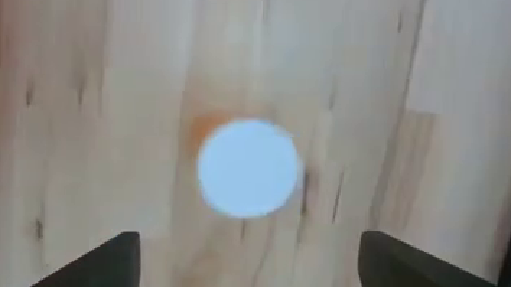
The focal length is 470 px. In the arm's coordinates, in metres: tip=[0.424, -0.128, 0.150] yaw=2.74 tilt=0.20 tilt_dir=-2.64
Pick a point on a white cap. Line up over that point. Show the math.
White cap: at (249, 153)
Where the gripper would land: (203, 168)
Error right in the picture ≈ 0.019 m
Error up in the picture ≈ 0.006 m
Picture right, in the arm's axes = (cos(yaw), sin(yaw)) = (cos(2.74), sin(2.74)) = (-0.920, 0.391)
Picture up, in the arm's axes = (-sin(yaw), cos(yaw)) = (-0.391, -0.920)
Move = error right × picture right + error up × picture up = 0.019 × (-0.920, 0.391) + 0.006 × (-0.391, -0.920) = (-0.020, 0.002) m
Goal = tip + move = (0.424, -0.128) + (-0.020, 0.002) = (0.404, -0.126) m
Distance to move = √((-0.020)² + 0.002²) = 0.02010 m
Lined up before moving (within 0.02 m)? 0.02010 ≥ 0.02, so no
